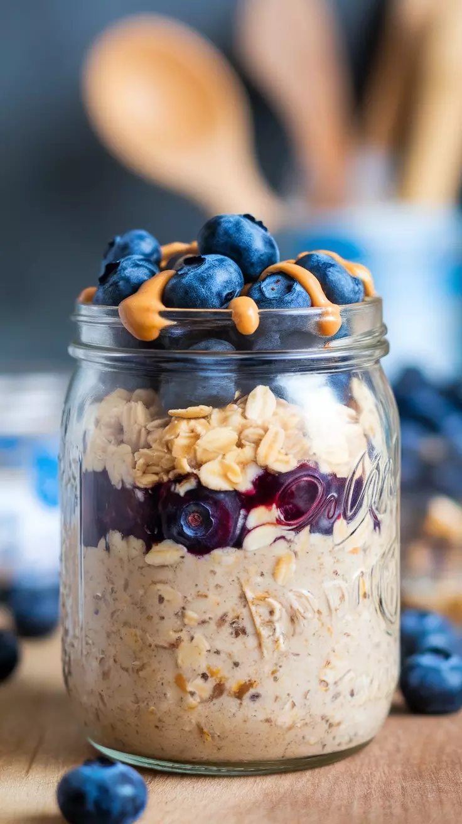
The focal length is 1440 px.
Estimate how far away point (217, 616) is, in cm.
30.5
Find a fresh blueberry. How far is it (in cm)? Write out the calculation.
Position in the image: (240, 242)
Endpoints: (203, 226), (279, 259)
Span in pixels = sqrt((279 - 203)^2 + (259 - 226)^2) = 83 px
Physical span: about 1.8 cm
Depth = focal length * physical span / span in pixels = 1440 * 1.8 / 83 = 31.2 cm
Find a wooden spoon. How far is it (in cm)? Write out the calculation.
Position in the image: (176, 113)
Endpoints: (105, 31), (272, 226)
Span in pixels = sqrt((272 - 105)^2 + (226 - 31)^2) = 257 px
Physical span: about 9.9 cm
Depth = focal length * physical span / span in pixels = 1440 * 9.9 / 257 = 55.5 cm
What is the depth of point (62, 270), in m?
0.590
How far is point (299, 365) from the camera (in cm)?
31.1
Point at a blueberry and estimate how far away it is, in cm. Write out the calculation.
Position in the image: (200, 518)
Endpoints: (161, 510), (239, 525)
Span in pixels = sqrt((239 - 161)^2 + (525 - 510)^2) = 79 px
Physical span: about 1.7 cm
Depth = focal length * physical span / span in pixels = 1440 * 1.7 / 79 = 31.0 cm
